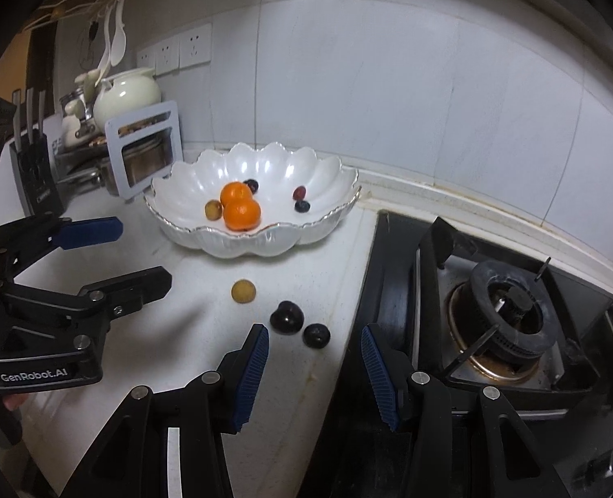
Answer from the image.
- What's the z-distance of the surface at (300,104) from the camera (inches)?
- 15.3 inches
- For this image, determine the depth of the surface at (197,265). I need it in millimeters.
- 272 millimeters
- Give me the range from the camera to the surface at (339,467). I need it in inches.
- 4.5 inches
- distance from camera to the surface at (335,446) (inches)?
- 5.1 inches
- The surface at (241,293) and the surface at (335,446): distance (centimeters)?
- 15.3 centimeters
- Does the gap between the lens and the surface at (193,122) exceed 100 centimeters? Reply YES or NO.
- NO
